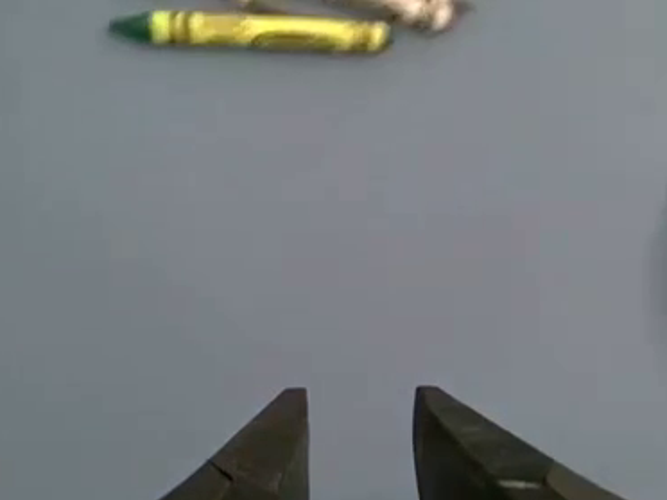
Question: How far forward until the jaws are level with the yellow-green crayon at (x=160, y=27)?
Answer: About 0.102 metres.

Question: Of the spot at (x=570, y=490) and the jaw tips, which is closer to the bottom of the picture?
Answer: The spot at (x=570, y=490).

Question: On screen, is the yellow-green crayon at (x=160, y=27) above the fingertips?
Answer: Yes.

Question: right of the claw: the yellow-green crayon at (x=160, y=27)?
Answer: No.

